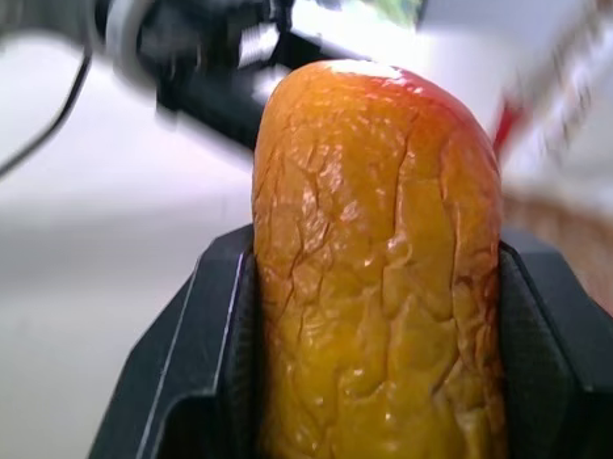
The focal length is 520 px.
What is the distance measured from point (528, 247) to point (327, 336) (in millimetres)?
34

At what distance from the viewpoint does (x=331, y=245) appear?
7.1 centimetres

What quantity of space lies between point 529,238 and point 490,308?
1.6 centimetres

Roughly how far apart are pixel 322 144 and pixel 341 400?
3.6 cm

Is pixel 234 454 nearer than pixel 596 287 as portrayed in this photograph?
Yes

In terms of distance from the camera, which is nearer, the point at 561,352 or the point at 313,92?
the point at 561,352

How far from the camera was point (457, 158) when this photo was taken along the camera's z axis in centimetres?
7.7

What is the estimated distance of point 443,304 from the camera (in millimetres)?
68

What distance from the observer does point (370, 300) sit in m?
0.067

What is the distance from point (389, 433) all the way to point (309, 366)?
12 millimetres

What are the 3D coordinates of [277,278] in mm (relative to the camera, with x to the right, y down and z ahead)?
(-4, 7, 74)

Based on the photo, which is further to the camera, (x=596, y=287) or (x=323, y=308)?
(x=596, y=287)

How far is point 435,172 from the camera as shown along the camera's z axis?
0.075 metres

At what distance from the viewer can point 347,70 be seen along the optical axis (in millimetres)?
87

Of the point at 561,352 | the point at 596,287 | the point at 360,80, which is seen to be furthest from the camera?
the point at 596,287

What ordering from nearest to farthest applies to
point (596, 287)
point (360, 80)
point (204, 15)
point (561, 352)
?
point (561, 352), point (360, 80), point (204, 15), point (596, 287)

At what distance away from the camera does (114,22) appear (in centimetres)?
20.2

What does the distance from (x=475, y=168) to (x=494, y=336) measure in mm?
25

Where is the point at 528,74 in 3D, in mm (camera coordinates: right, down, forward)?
(99, -70, 228)

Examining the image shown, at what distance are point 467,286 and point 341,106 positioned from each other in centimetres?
3.3

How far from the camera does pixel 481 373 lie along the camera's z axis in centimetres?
6.8

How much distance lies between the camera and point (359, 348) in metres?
0.065

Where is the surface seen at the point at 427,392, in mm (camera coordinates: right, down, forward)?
(15, 20, 64)
